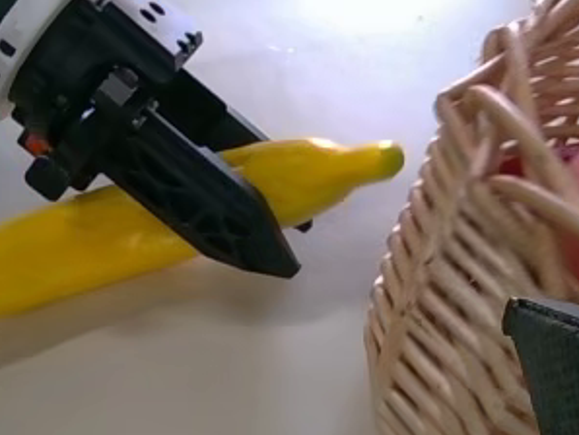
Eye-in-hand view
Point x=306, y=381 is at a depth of 24.5 cm.
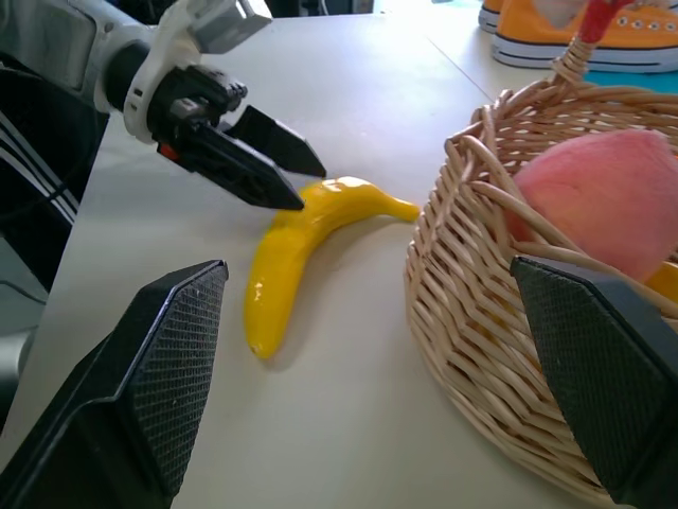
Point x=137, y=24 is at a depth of 25.6 cm.
